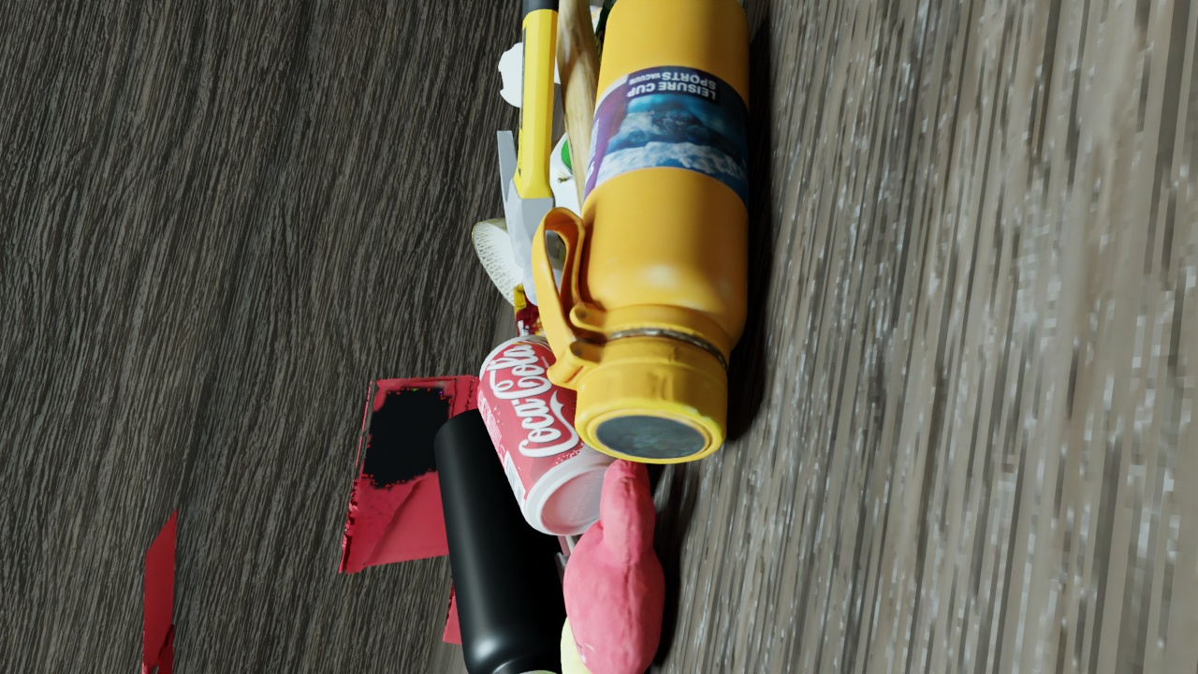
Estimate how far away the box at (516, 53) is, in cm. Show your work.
Endpoints: (497, 69), (601, 9)
True span ≈ 13.4 cm
Span in the image = √((601 - 497)² + (69 - 9)²) = 120 px
Focal length ≈ 860 px
Distance = focal length × true span / span in the image = 860 × 13.4 / 120 = 96.0 cm
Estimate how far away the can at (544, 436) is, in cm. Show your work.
Endpoints: (492, 350), (591, 526)
True span ≈ 11.0 cm
Span in the image = √((591 - 492)² + (526 - 350)²) = 202 px
Distance = focal length × true span / span in the image = 860 × 11.0 / 202 = 46.8 cm
